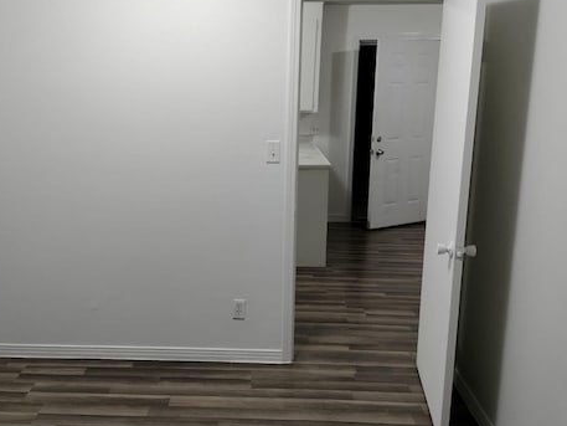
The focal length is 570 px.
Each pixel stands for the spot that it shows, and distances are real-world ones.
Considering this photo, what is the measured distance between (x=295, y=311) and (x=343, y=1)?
6.87 ft

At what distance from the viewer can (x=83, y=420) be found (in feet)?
8.73

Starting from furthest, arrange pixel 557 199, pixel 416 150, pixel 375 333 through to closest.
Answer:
1. pixel 416 150
2. pixel 375 333
3. pixel 557 199

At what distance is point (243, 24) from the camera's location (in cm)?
289

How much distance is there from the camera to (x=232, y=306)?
3231mm

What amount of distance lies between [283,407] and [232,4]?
205cm

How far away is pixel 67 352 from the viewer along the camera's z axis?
324 cm

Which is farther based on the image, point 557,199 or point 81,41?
point 81,41

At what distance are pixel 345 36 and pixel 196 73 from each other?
143 inches

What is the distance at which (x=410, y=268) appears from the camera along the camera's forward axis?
5.01 metres

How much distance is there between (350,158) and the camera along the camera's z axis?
255 inches

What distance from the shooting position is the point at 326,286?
4538mm

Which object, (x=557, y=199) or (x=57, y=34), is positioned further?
(x=57, y=34)

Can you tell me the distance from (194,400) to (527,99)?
2066mm

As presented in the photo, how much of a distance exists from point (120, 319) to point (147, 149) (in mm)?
1003

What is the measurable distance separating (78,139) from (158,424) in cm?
152

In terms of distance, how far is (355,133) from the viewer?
6.54 meters

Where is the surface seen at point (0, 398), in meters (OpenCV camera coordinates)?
(-1.45, 0.95, 2.82)

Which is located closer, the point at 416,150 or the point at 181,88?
the point at 181,88

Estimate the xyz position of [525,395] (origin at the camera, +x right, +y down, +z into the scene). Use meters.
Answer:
(0.94, 0.71, 2.30)

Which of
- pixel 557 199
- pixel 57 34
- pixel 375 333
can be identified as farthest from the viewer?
pixel 375 333

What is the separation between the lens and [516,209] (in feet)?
7.85

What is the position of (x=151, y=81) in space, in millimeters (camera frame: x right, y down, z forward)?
(-696, -696, 2933)
